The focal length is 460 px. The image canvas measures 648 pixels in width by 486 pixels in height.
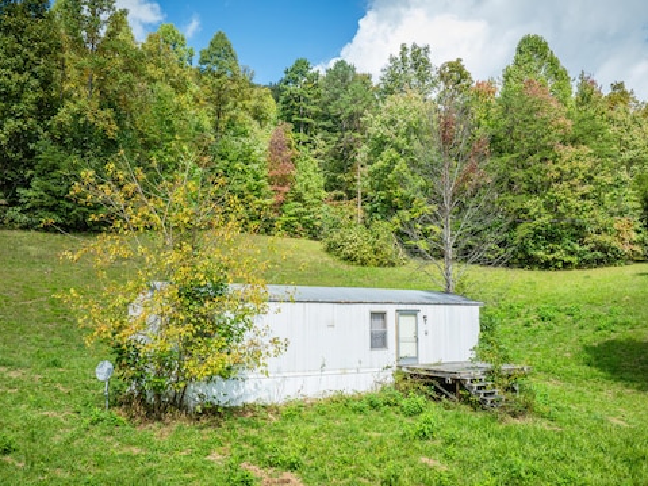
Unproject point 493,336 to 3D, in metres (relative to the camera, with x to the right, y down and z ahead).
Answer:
(5.91, 3.26, 16.14)

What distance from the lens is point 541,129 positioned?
107ft

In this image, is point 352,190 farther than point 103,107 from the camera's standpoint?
Yes

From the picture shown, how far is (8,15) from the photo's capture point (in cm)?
2988

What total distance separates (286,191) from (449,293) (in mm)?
23556

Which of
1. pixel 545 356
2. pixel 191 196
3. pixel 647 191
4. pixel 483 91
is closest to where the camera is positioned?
pixel 191 196

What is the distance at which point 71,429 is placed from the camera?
898cm

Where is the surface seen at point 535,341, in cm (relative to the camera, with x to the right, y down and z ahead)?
(882, 412, 1927)

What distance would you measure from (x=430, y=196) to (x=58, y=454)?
53.3ft

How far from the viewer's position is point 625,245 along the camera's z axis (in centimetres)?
3092

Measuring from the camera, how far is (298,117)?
48.8m

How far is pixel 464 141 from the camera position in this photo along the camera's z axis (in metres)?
18.3

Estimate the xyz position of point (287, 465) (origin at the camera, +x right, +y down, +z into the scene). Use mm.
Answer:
(-619, 3773, 7908)

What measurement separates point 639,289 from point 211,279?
2205 centimetres

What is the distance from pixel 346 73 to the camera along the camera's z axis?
52.0m

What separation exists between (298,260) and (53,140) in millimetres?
18313

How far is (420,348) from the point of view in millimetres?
14150

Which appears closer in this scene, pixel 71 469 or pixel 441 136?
pixel 71 469

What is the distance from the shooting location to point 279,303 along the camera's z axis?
39.6 ft

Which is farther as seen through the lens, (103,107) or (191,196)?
(103,107)

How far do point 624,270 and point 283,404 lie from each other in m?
26.3

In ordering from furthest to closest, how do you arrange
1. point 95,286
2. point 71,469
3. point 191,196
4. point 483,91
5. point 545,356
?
point 483,91, point 95,286, point 545,356, point 191,196, point 71,469

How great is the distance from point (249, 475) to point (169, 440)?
8.19 feet
